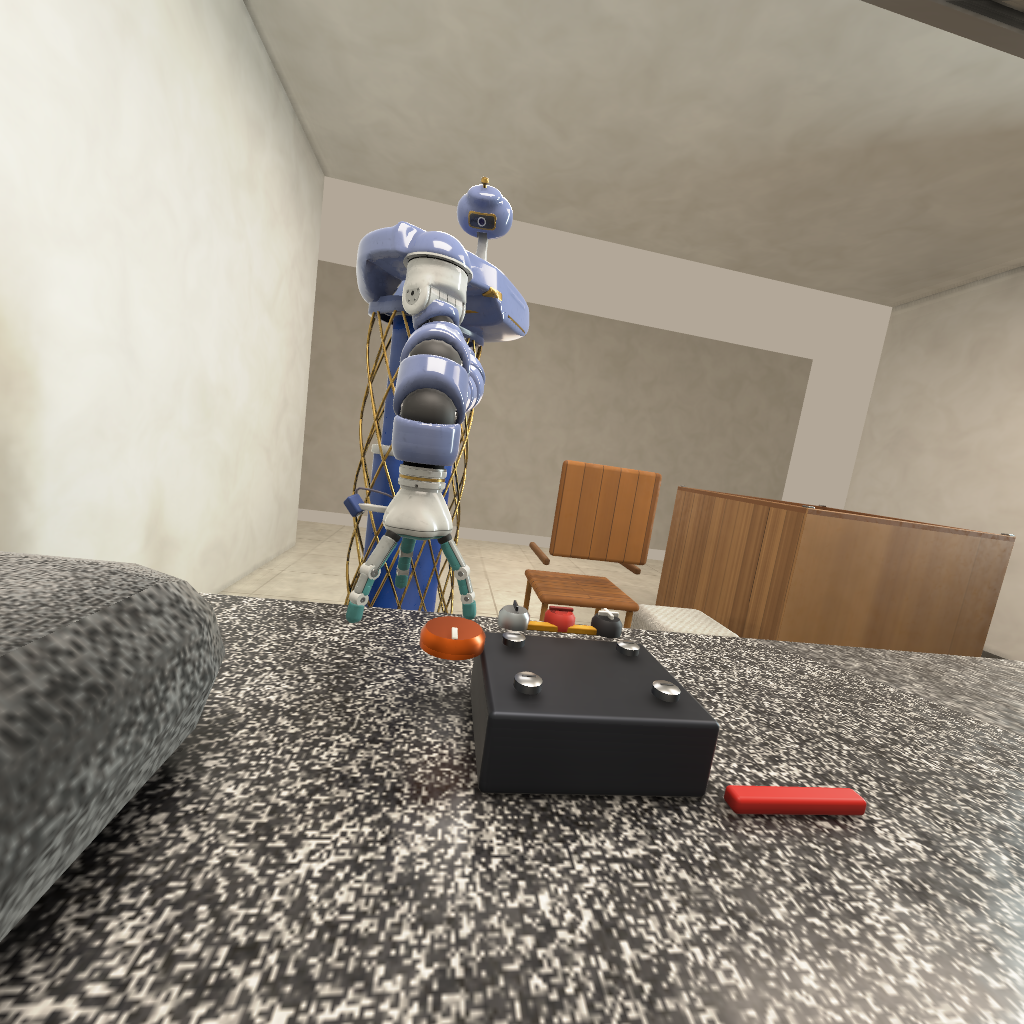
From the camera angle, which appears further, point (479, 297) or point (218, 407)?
point (218, 407)

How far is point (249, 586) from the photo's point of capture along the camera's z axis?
3240mm

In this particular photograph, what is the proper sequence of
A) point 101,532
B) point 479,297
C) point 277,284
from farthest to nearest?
point 277,284 > point 101,532 > point 479,297

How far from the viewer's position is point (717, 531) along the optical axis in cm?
292.3

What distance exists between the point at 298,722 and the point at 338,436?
21.534ft

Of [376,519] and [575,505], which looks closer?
[376,519]

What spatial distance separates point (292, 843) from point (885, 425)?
259.83 inches

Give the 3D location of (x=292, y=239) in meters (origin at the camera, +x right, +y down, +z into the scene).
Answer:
(-1.807, -2.244, 3.549)

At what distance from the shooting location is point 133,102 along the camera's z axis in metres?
1.815

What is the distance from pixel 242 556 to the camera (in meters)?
3.346

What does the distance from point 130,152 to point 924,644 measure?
4619 mm

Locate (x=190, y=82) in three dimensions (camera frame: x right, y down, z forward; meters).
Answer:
(-1.596, -2.132, 2.139)

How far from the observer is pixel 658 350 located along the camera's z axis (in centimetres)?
700.9

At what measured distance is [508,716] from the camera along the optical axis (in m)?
0.470

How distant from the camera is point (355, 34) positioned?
8.517 feet

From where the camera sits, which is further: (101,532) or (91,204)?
(101,532)

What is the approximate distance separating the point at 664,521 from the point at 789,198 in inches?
189.80

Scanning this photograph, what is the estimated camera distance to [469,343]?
1665 mm

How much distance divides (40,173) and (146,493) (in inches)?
51.26

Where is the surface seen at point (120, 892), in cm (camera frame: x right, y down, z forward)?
(-30.4, 29.6, 33.5)

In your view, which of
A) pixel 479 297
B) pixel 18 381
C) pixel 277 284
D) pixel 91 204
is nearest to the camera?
pixel 479 297

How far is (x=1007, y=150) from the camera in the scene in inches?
108.38

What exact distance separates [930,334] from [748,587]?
14.465ft
